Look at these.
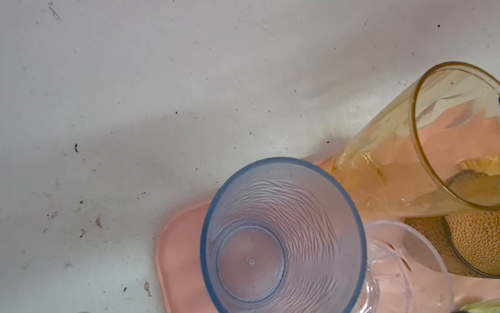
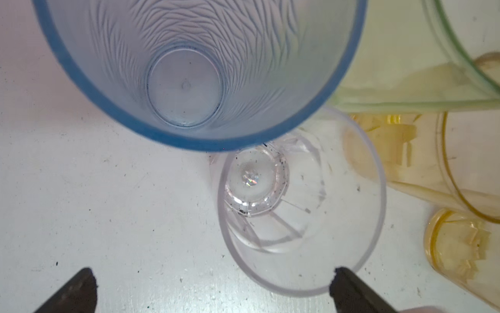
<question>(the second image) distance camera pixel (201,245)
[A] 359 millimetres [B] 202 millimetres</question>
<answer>[B] 202 millimetres</answer>
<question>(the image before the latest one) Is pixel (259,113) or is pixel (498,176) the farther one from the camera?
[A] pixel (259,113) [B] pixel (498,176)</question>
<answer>[A] pixel (259,113)</answer>
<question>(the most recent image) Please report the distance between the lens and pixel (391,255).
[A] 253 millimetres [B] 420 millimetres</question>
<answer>[A] 253 millimetres</answer>
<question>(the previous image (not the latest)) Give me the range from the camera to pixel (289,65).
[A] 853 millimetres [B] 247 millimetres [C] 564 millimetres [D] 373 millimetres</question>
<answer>[D] 373 millimetres</answer>
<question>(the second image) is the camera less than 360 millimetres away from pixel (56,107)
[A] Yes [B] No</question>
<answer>[A] Yes</answer>
